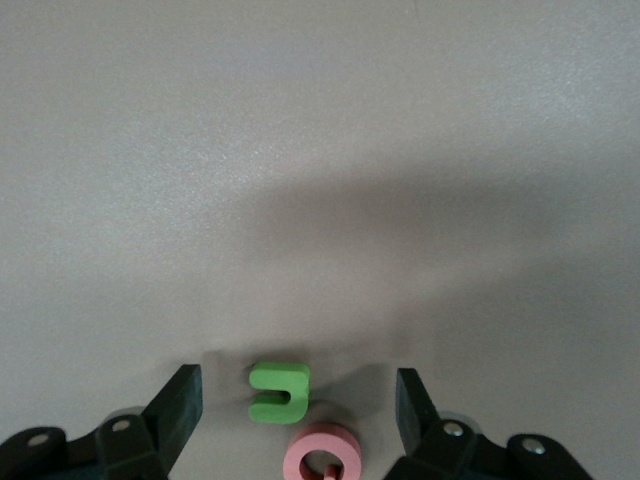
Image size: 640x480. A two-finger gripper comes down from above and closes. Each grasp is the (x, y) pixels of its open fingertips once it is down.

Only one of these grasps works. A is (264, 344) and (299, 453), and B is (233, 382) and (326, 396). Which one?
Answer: B

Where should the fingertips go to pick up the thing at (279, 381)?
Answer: [[226, 387], [336, 392]]

